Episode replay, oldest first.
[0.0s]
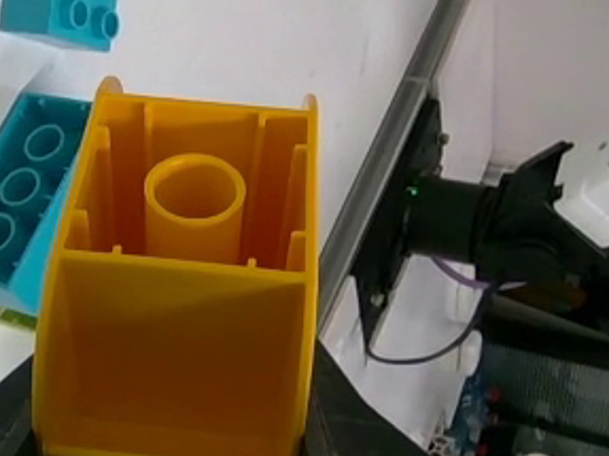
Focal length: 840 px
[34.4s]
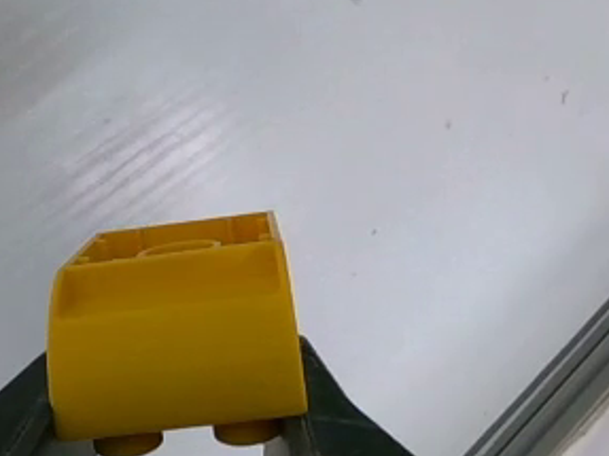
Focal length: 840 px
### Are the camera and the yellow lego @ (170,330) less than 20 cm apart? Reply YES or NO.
YES

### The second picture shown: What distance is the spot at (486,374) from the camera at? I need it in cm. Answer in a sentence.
It's about 34.7 cm away.

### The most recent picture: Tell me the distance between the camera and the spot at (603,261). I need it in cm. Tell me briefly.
38.4 cm or so.

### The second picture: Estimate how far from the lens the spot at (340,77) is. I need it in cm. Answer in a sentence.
Its depth is about 25.8 cm.

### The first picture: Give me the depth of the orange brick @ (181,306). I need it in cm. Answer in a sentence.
It's 10.2 cm away.

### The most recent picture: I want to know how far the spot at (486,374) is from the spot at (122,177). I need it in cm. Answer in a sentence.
It's about 19.3 cm.

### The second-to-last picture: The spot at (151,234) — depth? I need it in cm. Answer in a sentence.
The spot at (151,234) sits about 11.1 cm away.

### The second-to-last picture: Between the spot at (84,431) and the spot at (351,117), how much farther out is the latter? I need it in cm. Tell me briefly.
Estimated 44.4 cm.

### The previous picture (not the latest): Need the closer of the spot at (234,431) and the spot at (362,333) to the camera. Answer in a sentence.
The spot at (234,431) is in front.

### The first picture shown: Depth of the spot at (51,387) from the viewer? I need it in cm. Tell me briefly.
Around 9.9 cm.

